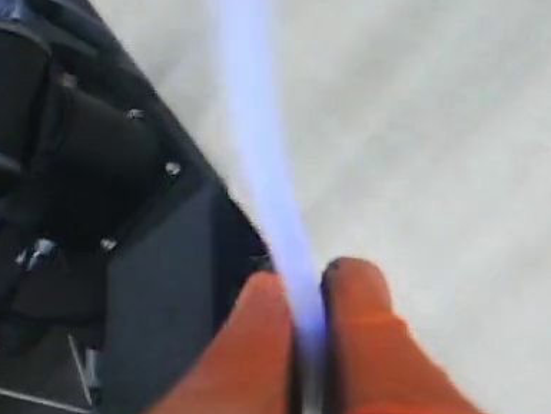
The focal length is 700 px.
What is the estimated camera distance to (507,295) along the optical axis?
0.361m

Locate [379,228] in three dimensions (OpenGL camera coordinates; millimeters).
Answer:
(62, -13, -419)

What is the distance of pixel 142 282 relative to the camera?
0.514m

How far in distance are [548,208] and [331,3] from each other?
9.22 inches

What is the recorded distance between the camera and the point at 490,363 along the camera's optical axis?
0.356m

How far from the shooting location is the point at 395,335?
92mm

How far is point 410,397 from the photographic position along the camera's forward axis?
0.078m

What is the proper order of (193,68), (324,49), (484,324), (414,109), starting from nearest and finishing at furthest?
(484,324), (414,109), (324,49), (193,68)

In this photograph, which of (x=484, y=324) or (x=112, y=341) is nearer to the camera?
(x=484, y=324)

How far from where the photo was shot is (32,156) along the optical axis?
0.449 m

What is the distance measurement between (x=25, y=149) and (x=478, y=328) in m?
0.286

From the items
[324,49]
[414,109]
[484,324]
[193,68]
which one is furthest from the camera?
[193,68]

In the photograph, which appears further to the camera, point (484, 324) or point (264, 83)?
point (264, 83)

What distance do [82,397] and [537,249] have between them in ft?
5.509

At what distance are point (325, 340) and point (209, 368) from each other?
2.0cm

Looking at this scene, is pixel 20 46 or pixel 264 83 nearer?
pixel 20 46

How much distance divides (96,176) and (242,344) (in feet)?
1.382

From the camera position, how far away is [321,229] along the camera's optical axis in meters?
0.445

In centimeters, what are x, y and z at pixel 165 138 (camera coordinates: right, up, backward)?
(-8.4, 5.3, -54.0)

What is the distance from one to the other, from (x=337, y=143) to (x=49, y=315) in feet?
0.839

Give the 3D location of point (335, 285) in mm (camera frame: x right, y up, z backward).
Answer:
(9, -11, -105)

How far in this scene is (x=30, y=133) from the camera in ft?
1.467

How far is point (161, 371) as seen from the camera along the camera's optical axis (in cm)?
48.9
